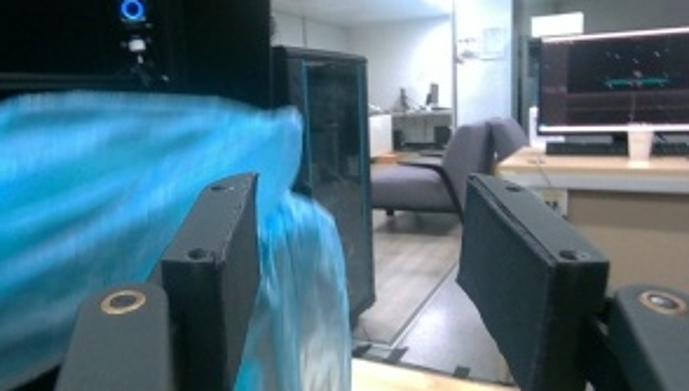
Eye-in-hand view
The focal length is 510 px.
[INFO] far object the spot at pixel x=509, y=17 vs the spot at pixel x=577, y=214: the spot at pixel x=509, y=17
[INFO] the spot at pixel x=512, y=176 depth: 1.60 metres
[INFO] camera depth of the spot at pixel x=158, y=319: 0.06 metres
